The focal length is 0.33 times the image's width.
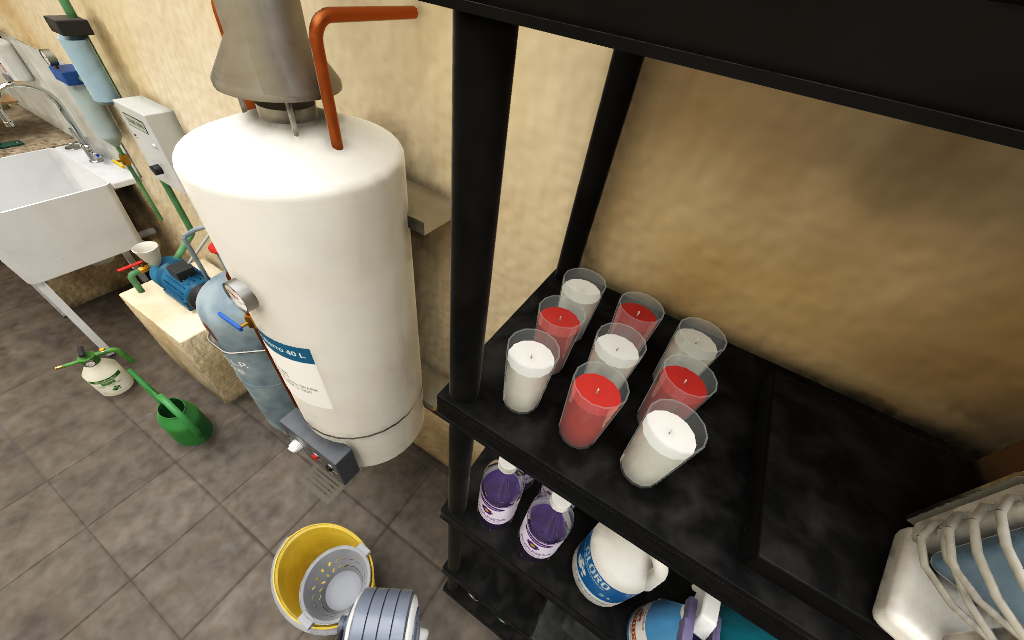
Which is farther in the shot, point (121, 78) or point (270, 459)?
point (270, 459)

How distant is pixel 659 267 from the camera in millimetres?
676

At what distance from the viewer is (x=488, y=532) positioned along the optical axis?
816mm

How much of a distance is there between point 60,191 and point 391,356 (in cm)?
248.7

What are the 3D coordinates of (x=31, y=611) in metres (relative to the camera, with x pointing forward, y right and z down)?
(1.321, -1.710, 1.037)

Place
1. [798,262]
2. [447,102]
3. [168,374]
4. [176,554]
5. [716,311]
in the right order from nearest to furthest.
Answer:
[798,262] → [716,311] → [447,102] → [176,554] → [168,374]

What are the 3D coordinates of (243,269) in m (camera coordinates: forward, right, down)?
(0.652, -0.472, -0.089)

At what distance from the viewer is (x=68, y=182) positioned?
1992 mm

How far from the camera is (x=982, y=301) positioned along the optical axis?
47.3cm

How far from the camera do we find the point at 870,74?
5.74 inches

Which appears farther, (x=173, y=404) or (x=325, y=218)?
(x=173, y=404)

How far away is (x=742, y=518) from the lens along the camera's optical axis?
446 millimetres

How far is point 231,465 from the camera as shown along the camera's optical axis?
5.722 feet

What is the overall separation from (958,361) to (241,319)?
1736mm

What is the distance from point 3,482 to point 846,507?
112.07 inches

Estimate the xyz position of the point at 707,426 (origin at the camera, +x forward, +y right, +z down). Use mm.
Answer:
(533, 280, 153)

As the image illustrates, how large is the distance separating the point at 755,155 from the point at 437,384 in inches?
43.36

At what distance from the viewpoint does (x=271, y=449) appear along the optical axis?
1818 millimetres

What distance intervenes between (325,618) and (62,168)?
2.601m

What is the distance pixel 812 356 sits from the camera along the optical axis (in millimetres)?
623

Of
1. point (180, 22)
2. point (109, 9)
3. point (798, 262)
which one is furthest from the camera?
point (109, 9)

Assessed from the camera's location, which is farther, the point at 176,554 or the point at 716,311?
the point at 176,554

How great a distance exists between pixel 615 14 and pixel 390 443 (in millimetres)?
1201
